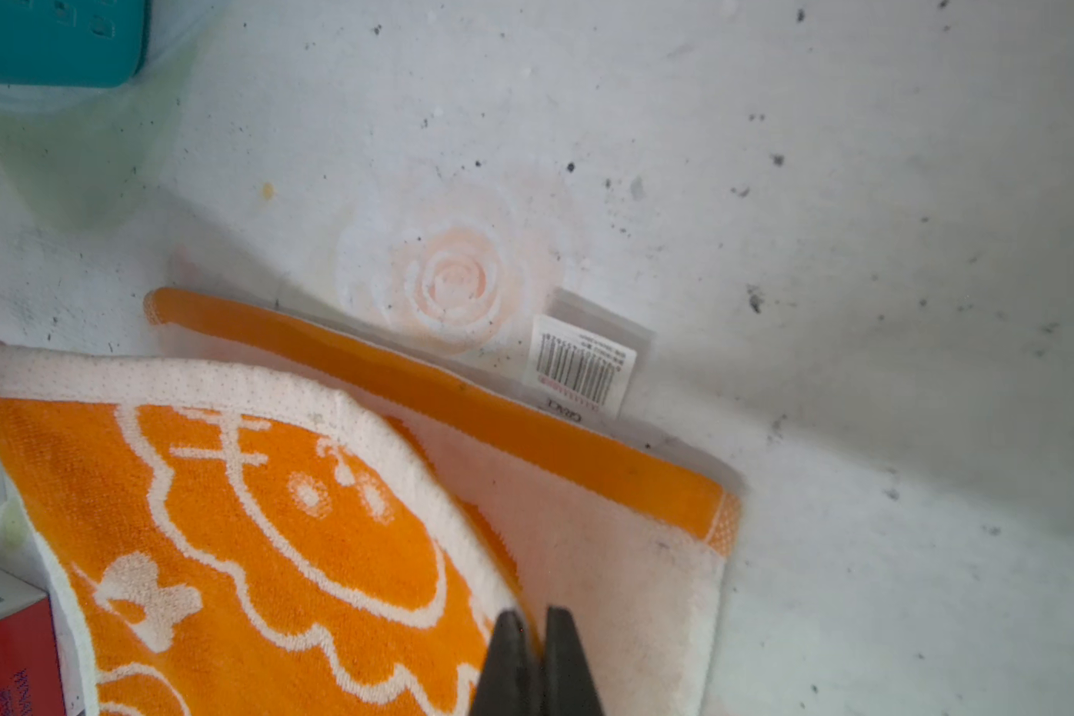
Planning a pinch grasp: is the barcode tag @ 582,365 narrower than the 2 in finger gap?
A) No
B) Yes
B

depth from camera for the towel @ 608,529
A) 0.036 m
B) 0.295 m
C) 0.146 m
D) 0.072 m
C

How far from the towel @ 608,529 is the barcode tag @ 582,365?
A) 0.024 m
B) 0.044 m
B

